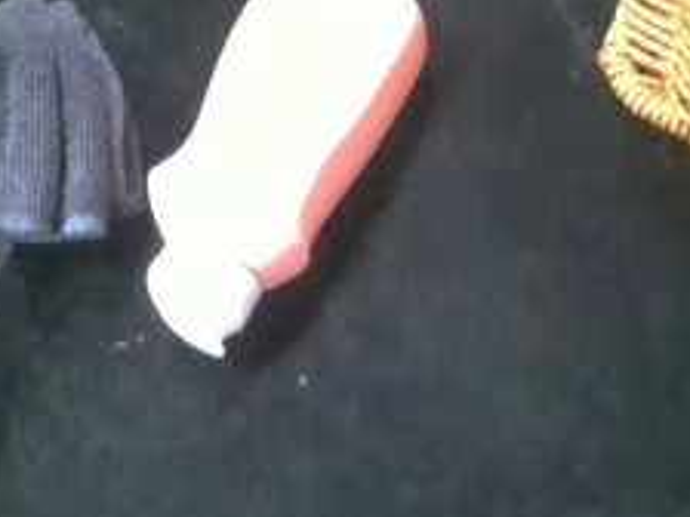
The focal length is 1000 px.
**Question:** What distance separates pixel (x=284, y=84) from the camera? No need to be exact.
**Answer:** 279 mm.

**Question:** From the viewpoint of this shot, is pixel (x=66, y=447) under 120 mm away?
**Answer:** No.

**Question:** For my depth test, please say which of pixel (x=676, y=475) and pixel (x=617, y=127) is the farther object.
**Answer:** Pixel (x=617, y=127).

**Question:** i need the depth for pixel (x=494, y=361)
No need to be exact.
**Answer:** 255 mm.

